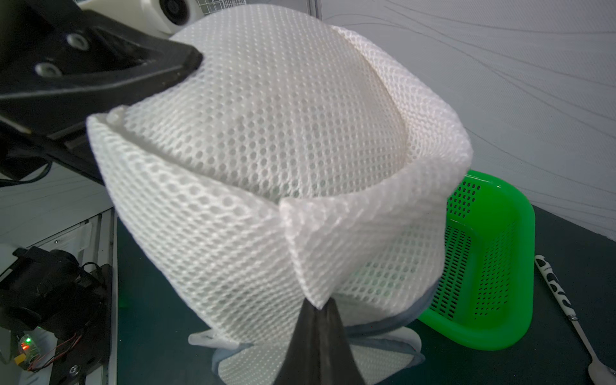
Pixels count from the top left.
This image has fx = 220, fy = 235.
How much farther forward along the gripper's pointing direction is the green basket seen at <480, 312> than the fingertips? Around 13.2cm to go.
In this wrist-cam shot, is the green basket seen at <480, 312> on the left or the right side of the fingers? Right, judging by the image.
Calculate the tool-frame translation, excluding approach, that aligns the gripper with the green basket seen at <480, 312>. Go 22.1cm right and 18.5cm down.
